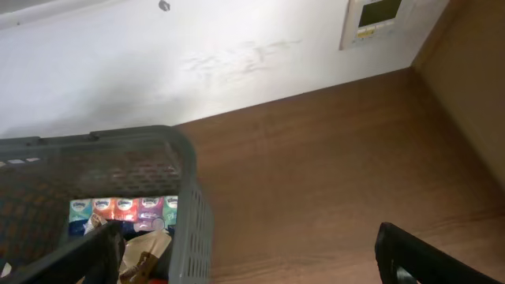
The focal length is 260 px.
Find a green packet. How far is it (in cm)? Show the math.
Position in the image: (169, 199)
Endpoints: (170, 196), (170, 225)
Span in pixels = 225 - 196 = 29 px
True span ≈ 5.7 cm
Distance from the camera = focal length · true span / span in pixels = 260 · 5.7 / 29 = 51.1 cm
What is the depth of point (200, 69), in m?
0.579
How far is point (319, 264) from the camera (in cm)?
51.2
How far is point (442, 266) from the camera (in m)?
0.063
